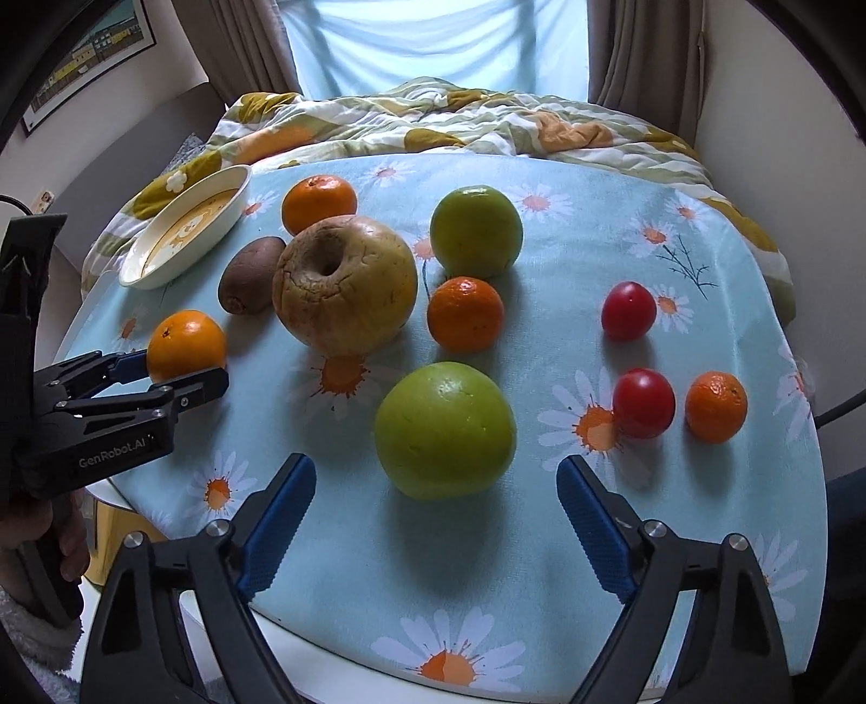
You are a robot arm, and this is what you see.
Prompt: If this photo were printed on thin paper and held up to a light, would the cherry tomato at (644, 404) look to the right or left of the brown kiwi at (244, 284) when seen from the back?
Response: Left

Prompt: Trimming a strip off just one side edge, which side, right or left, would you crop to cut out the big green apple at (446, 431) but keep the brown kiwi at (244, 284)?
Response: Right

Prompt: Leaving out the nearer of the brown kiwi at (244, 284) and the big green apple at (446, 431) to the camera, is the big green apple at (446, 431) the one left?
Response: No

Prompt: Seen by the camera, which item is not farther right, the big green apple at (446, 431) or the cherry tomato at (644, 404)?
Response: The big green apple

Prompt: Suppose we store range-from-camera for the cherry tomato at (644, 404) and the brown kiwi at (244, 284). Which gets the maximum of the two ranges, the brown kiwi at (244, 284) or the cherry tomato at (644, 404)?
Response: The brown kiwi

